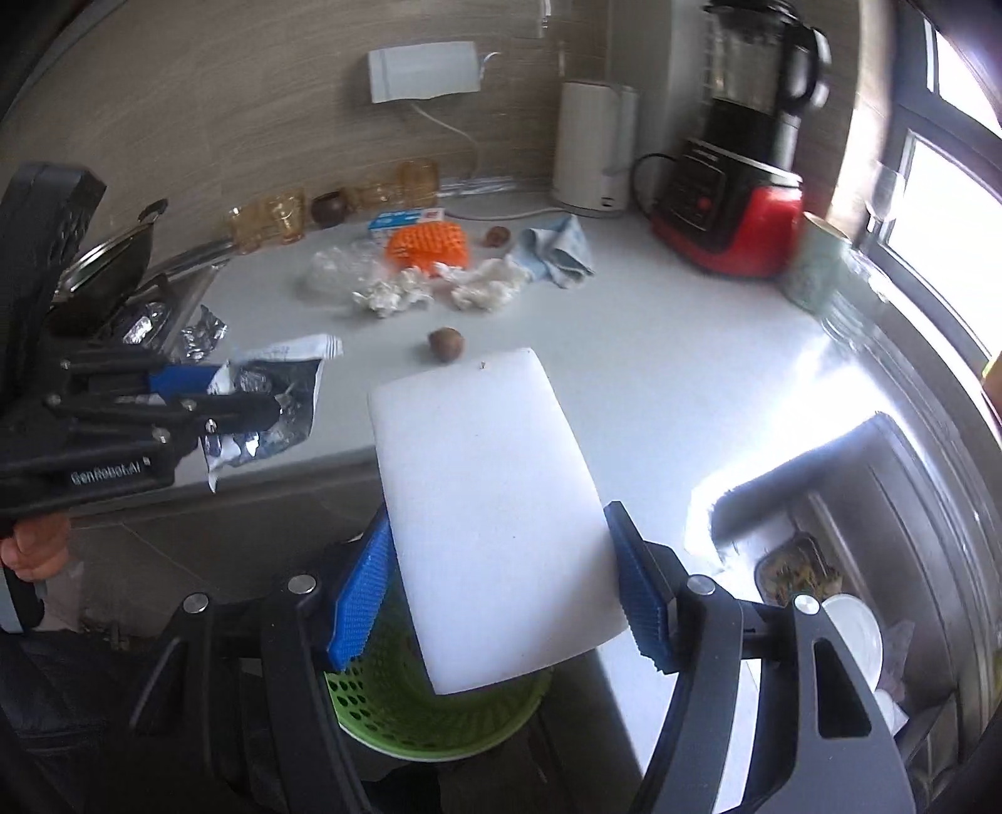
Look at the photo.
Width of the white foam block at (488, 501) please.
A. 6.0 cm
B. 10.9 cm
-> A. 6.0 cm
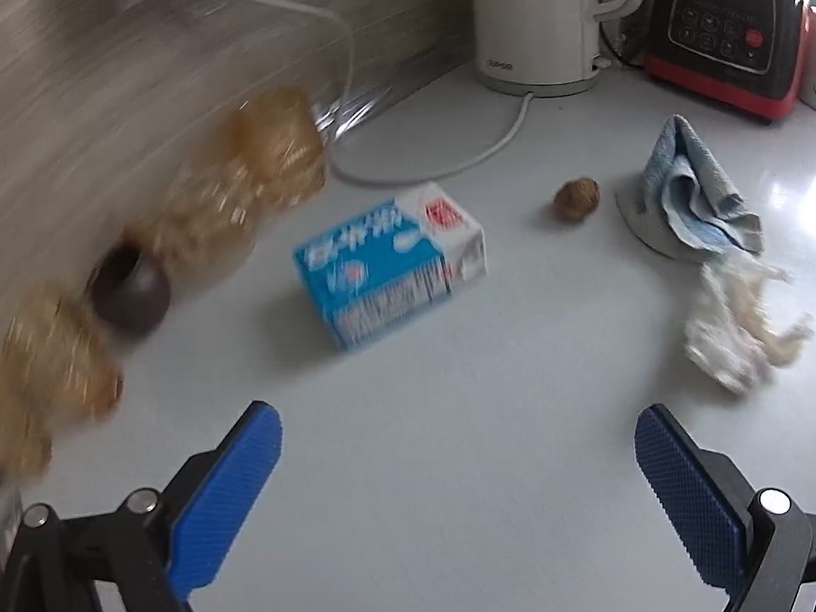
Width of the small brown nut at (578, 198) please.
A. 6.7 cm
B. 3.4 cm
C. 13.2 cm
D. 1.7 cm
-> B. 3.4 cm
